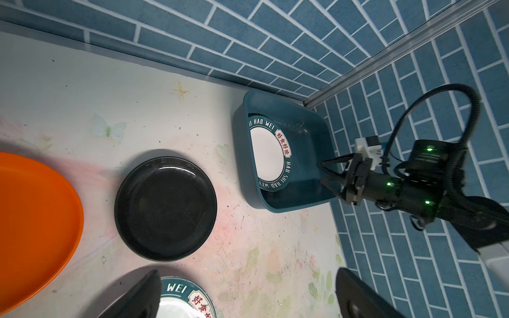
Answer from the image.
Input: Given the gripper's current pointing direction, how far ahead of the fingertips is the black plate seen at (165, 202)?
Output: approx. 170 mm
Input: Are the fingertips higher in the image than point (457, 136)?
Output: no
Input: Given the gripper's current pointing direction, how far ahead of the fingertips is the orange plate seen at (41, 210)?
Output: approx. 99 mm
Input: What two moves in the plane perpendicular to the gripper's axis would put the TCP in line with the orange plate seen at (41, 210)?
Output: 235 mm to the left; 40 mm down
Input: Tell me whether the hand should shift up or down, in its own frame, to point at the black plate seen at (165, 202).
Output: down
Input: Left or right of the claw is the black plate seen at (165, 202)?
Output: left
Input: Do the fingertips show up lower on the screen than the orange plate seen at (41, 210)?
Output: yes
